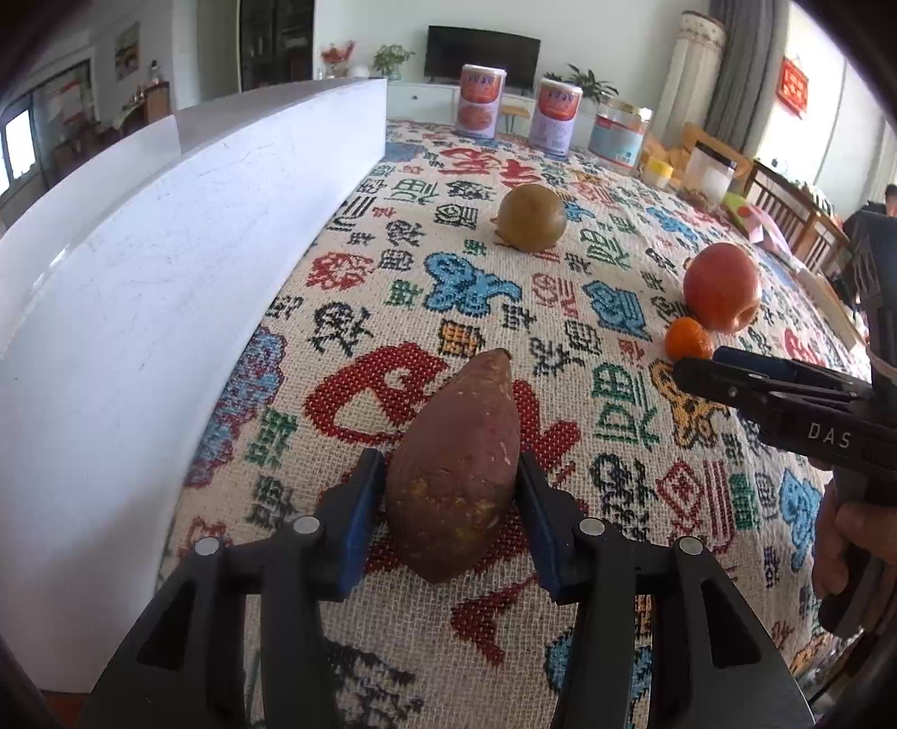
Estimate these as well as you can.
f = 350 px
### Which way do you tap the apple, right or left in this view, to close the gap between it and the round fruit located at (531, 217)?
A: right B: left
B

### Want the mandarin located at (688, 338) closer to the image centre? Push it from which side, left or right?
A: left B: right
B

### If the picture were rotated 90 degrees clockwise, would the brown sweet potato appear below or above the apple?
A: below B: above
B

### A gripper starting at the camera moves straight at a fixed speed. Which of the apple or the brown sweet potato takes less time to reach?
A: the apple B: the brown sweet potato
B

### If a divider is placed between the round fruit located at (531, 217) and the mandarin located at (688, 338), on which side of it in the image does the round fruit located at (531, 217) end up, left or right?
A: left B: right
A

